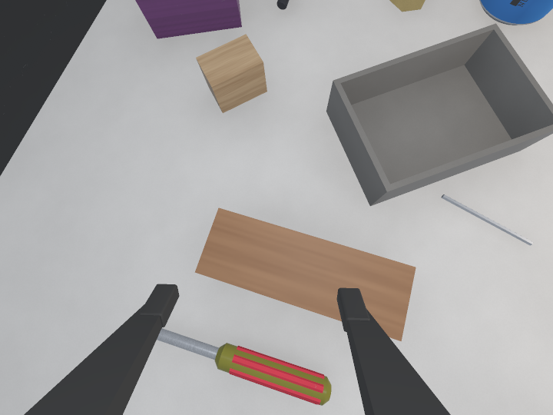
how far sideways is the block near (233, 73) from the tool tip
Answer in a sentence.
The left-right offset of the block near (233, 73) with respect to the end effector is 2.3 cm to the left.
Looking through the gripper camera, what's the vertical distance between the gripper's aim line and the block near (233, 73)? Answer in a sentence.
In the end effector frame, the vertical misalignment between the approach axis and the block near (233, 73) is 8.0 cm up.
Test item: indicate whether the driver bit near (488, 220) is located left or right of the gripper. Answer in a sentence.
Relative to the end effector, the driver bit near (488, 220) falls on the right.
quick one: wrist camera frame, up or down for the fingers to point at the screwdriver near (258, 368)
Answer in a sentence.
Seen from the hand camera, aiming at the screwdriver near (258, 368) calls for a shift down.
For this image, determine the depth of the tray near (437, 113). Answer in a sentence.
The z-distance from the camera to the tray is 19.3 cm.
